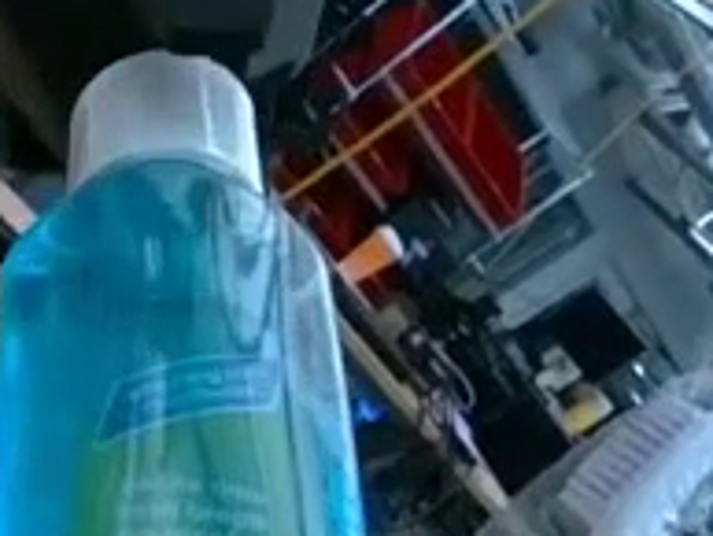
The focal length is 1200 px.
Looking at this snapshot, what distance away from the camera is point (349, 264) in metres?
2.96

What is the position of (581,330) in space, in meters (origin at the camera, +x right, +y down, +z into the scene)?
(0.886, 0.277, 5.363)

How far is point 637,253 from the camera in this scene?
547.2 cm

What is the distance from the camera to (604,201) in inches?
215.93

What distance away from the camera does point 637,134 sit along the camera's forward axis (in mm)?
5466

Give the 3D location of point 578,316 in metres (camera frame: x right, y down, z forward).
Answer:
(0.871, 0.216, 5.373)

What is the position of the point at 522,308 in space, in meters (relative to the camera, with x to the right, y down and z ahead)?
(0.639, 0.180, 5.256)

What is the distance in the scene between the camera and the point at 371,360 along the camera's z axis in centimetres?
258.3

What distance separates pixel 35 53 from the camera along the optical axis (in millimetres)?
179

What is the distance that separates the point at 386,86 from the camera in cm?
490.2

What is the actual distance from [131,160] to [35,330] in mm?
21

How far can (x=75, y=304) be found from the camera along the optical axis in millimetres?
105

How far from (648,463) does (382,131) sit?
4.67 m

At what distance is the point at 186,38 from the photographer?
12.4cm
